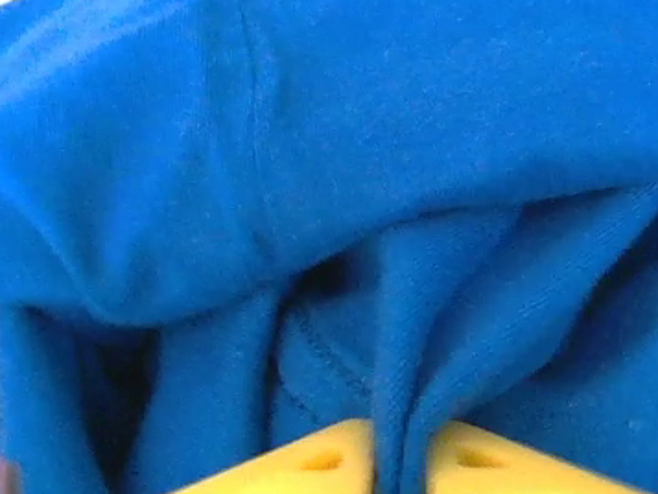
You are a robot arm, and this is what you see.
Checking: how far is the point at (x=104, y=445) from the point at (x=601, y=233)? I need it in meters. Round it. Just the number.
0.08
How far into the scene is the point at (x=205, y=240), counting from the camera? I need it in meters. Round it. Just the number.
0.10
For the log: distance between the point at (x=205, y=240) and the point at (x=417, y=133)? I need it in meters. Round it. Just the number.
0.03
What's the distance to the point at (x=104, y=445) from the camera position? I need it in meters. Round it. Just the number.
0.12
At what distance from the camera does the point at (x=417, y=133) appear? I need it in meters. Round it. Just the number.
0.10
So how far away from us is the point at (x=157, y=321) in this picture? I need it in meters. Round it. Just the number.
0.11
